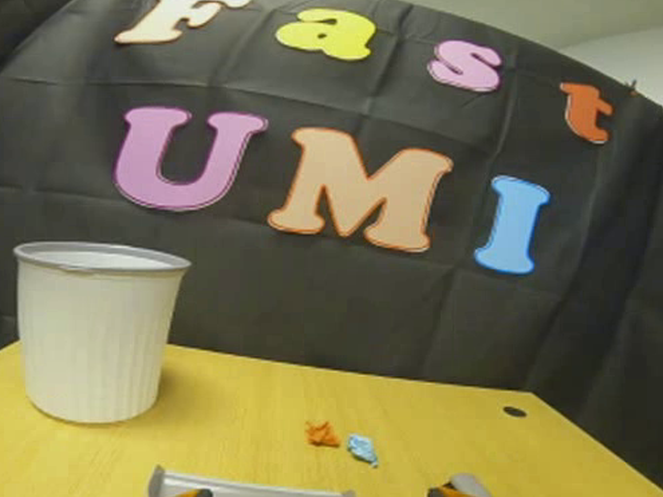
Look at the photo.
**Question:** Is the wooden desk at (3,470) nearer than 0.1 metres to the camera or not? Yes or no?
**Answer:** no

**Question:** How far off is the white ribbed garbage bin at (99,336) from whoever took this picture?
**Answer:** about 0.380 metres

